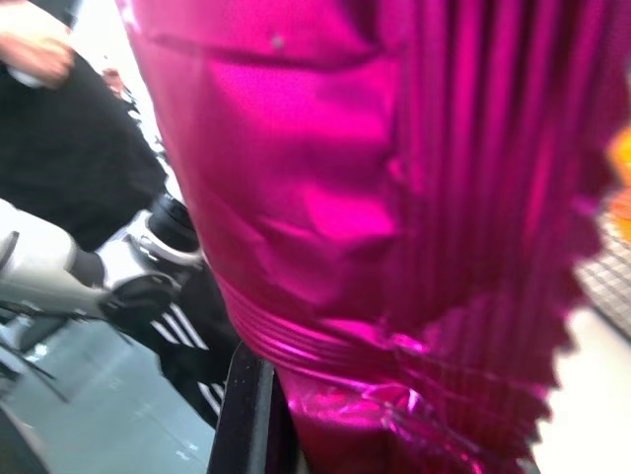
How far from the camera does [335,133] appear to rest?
47 millimetres

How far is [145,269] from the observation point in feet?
1.091

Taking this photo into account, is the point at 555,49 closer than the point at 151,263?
Yes

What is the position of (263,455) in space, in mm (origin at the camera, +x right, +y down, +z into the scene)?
(-7, 30, 54)

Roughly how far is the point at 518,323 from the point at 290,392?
3.4 cm

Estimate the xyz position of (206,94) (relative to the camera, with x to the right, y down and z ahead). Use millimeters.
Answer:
(-13, -18, 48)

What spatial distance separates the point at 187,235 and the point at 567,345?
1.003ft

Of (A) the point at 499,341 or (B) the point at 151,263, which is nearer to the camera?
(A) the point at 499,341

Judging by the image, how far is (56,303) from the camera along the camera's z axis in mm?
297

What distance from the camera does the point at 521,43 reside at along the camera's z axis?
0.042m

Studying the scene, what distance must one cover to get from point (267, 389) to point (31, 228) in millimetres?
300

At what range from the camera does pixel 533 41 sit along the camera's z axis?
0.042 meters

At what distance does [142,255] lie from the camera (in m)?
0.329

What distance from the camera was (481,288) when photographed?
5.0cm

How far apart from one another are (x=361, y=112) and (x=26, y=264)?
1.012 ft

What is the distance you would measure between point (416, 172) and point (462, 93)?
10 millimetres

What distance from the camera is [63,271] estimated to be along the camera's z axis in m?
0.291

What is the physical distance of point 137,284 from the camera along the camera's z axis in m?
0.332

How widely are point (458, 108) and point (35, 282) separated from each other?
0.324 m

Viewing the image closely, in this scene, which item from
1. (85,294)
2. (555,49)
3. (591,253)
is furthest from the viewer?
(85,294)

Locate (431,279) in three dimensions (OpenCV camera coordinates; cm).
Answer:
(1.6, 0.6, 5.1)

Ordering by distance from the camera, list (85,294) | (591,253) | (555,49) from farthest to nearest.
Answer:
1. (85,294)
2. (591,253)
3. (555,49)

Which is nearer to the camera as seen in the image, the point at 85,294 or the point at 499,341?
the point at 499,341
